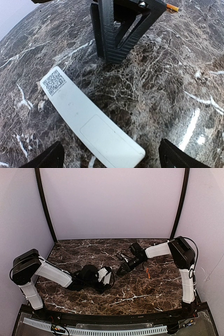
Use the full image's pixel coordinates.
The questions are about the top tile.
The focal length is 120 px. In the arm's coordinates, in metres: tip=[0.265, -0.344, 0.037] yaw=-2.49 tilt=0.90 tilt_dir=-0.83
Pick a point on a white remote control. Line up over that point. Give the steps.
White remote control: pixel (87, 119)
Spot straight below the gripper: (112, 147)
Error right in the image: about -0.023 m
Error up in the image: about 0.028 m
Image right, in the arm's axes = (cos(yaw), sin(yaw)) = (cos(-2.49), sin(-2.49)) = (-0.795, -0.606)
Image up, in the arm's axes = (-sin(yaw), cos(yaw)) = (0.606, -0.795)
Move = error right * image right + error up * image up = -0.023 * (-0.795, -0.606) + 0.028 * (0.606, -0.795) = (0.035, -0.008) m
Target = tip + move = (0.265, -0.344) + (0.035, -0.008) = (0.300, -0.352) m
Length of the move = sqrt(0.035^2 + (-0.008)^2) = 0.036 m
Lined up to begin with (within 0.02 m)? 0.036 >= 0.02, so no
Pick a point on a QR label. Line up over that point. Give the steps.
QR label: pixel (54, 81)
Spot straight below the gripper: (112, 147)
Error right in the image: about -0.070 m
Error up in the image: about 0.073 m
Image right, in the arm's axes = (cos(yaw), sin(yaw)) = (cos(-2.49), sin(-2.49)) = (-0.795, -0.606)
Image up, in the arm's axes = (-sin(yaw), cos(yaw)) = (0.606, -0.795)
Move = error right * image right + error up * image up = -0.070 * (-0.795, -0.606) + 0.073 * (0.606, -0.795) = (0.100, -0.016) m
Target = tip + move = (0.265, -0.344) + (0.100, -0.016) = (0.365, -0.360) m
Length of the move = sqrt(0.100^2 + (-0.016)^2) = 0.101 m
Lined up to begin with (within 0.02 m)? 0.101 >= 0.02, so no
